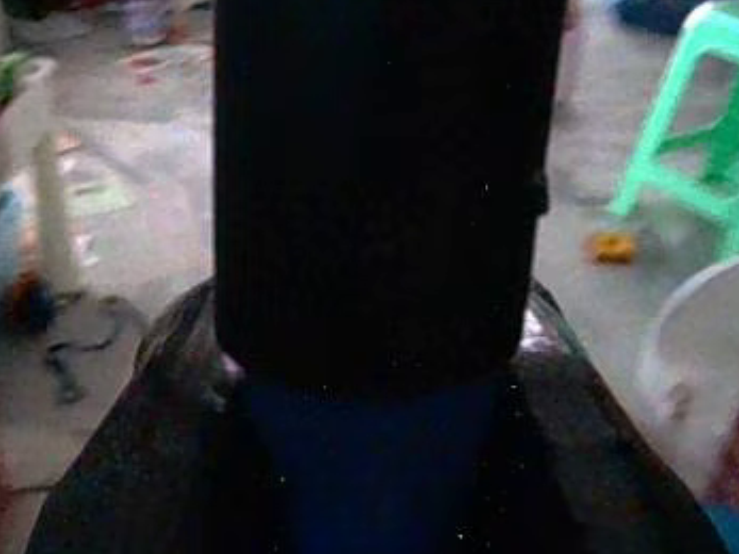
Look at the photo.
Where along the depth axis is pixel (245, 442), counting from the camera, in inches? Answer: 2.5 in
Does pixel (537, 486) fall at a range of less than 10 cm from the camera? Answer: yes
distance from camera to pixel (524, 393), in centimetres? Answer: 6.8 cm
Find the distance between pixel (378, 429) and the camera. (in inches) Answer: 2.5 in
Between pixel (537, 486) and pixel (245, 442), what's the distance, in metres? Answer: 0.021 m
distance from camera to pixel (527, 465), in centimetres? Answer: 6.5 cm
